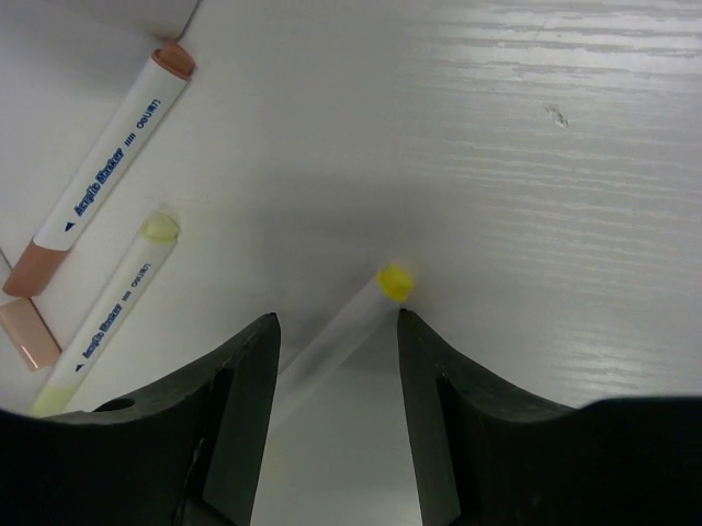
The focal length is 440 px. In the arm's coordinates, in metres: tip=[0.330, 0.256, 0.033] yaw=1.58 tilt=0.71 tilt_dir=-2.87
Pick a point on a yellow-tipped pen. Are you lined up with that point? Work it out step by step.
Yellow-tipped pen: at (384, 290)
Spot straight below the gripper: (342, 315)
Error right in the picture: about 0.015 m
Error up in the picture: about 0.010 m
Picture right, in the arm's axes = (cos(yaw), sin(yaw)) = (cos(1.58), sin(1.58)) = (-0.009, 1.000)
Picture up, in the arm's axes = (-sin(yaw), cos(yaw)) = (-1.000, -0.009)
Move = error right * picture right + error up * picture up = 0.015 * (-0.009, 1.000) + 0.010 * (-1.000, -0.009) = (-0.010, 0.015) m
Target = tip + move = (0.330, 0.256) + (-0.010, 0.015) = (0.320, 0.271) m
Distance to move = sqrt((-0.010)^2 + 0.015^2) = 0.018 m
Lined up (within 0.02 m)? 0.018 < 0.02, so yes
